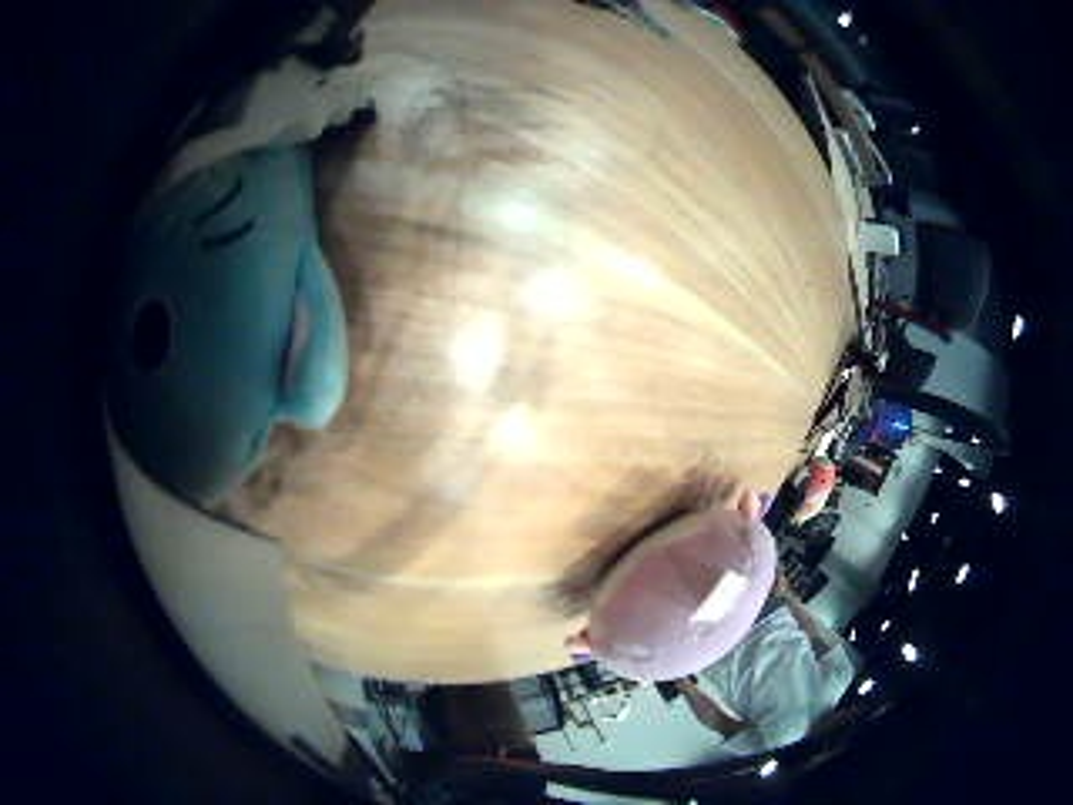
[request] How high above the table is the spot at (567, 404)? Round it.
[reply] 0 inches.
